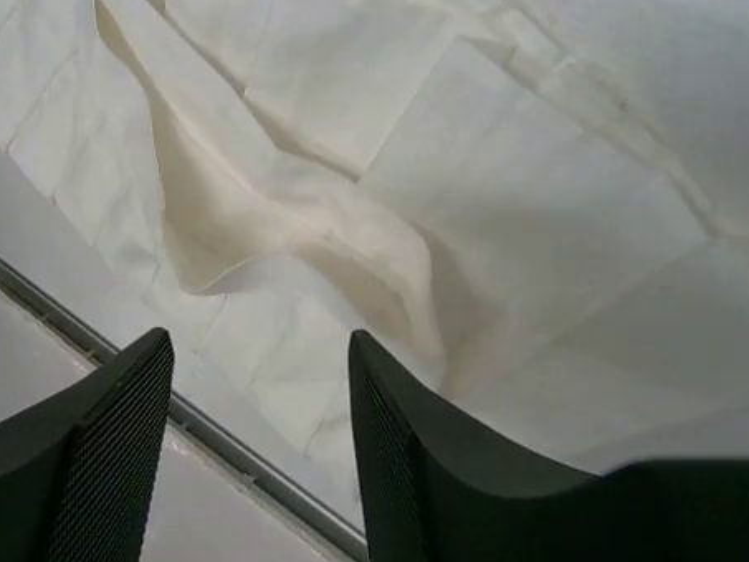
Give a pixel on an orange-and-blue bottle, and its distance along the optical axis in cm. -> This image doesn't seem to have an orange-and-blue bottle in it.
